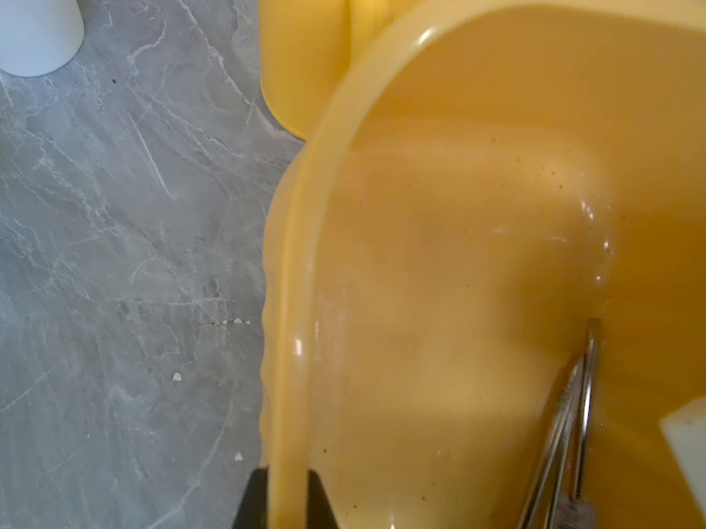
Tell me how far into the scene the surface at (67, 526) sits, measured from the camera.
~16.0 centimeters.
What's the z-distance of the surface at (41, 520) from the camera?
~15.9 centimeters.
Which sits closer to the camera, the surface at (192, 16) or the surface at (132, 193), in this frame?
The surface at (132, 193).
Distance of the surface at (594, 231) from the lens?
~17.6 centimeters.
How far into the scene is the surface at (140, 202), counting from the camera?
~21.3 centimeters.
